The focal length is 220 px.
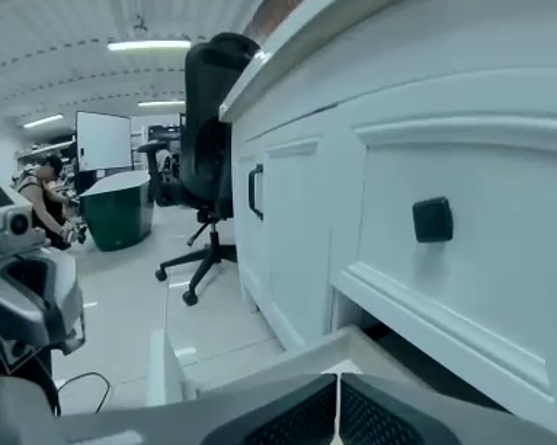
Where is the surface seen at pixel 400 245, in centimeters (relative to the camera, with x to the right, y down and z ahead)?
(9.8, 1.6, 15.9)

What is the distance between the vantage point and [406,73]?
0.456 ft

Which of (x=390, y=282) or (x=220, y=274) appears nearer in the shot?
(x=390, y=282)

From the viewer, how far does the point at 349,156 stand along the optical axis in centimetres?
21.4

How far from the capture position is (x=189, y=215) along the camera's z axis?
294.1 cm

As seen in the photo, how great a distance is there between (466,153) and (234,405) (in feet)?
0.565

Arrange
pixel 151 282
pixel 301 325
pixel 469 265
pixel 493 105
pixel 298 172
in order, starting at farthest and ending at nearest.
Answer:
pixel 151 282 > pixel 301 325 > pixel 298 172 > pixel 469 265 > pixel 493 105

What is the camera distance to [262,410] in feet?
0.184

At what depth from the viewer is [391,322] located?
0.168 m

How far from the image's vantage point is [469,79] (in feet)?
0.305

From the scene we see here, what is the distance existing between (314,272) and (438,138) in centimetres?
24.1

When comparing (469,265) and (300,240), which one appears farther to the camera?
(300,240)

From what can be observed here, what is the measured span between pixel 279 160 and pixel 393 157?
0.266 meters

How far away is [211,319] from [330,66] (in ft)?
3.094

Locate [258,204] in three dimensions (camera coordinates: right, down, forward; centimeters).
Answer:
(-4.9, -4.3, 54.1)

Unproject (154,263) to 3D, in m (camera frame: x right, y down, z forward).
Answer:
(-0.894, 0.263, 1.534)

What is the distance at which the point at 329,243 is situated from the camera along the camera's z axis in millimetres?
265

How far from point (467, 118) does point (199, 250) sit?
53.68 inches

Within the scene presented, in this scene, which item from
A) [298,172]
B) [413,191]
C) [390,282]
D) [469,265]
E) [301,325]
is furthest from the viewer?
[301,325]

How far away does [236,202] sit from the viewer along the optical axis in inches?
31.95

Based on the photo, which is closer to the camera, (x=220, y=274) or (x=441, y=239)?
(x=441, y=239)

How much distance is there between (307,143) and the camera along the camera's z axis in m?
0.298

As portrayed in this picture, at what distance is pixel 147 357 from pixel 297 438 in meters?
0.893
